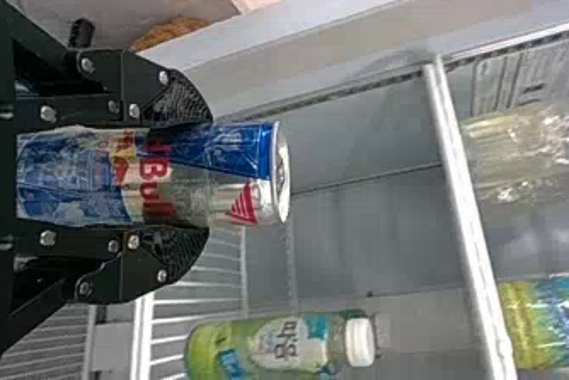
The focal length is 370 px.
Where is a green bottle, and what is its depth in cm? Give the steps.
Position in the image: (305, 343)
Endpoints: (186, 350), (373, 343)
Apparent span = sqrt((373 - 186)^2 + (350 - 343)^2) = 187 px
Real span ≈ 17.9 cm
Distance = focal length * real span / apparent span = 370 * 17.9 / 187 = 35.4 cm
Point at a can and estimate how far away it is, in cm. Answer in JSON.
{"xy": [198, 174], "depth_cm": 15.3}
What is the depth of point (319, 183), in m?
0.636
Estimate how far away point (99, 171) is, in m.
0.159
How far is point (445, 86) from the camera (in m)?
0.288
